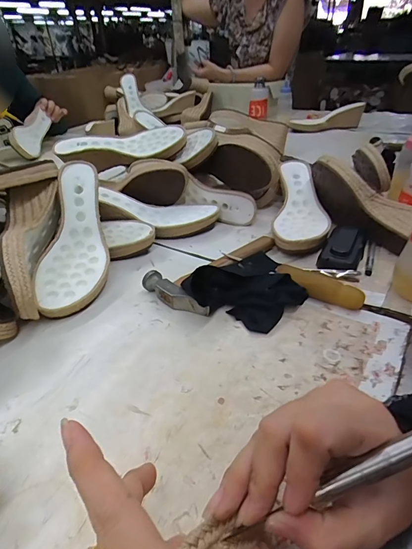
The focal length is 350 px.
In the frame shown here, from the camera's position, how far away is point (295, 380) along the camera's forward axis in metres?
0.323

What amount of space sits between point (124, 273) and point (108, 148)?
27.7 cm

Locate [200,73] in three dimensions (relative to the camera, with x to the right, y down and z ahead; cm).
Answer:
(-2.0, -77.5, 135.2)

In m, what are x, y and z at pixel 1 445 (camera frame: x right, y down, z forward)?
(-0.163, 0.136, 0.279)

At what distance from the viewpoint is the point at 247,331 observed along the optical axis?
1.242 feet

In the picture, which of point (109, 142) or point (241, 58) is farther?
point (241, 58)

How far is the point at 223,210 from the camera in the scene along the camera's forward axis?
60.1 cm

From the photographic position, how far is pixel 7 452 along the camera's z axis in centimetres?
27.4

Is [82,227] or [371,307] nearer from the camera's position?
[371,307]

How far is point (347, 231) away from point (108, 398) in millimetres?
393

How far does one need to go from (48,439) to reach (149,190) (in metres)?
0.447

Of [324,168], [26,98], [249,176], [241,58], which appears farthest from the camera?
[241,58]

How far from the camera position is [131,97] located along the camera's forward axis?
118.3 centimetres

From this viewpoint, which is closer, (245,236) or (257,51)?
(245,236)

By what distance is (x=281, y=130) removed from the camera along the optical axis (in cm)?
87.1

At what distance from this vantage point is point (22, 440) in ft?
0.925

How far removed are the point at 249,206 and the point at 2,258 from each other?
36.7cm

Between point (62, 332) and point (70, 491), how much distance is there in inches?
7.03

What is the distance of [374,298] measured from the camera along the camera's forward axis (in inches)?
16.49

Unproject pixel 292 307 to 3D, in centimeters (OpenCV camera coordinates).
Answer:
(10.1, 3.9, 41.0)

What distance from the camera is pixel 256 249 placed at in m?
0.501

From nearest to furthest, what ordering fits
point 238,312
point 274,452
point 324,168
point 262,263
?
point 274,452, point 238,312, point 262,263, point 324,168

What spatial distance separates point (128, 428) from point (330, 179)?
45.5cm
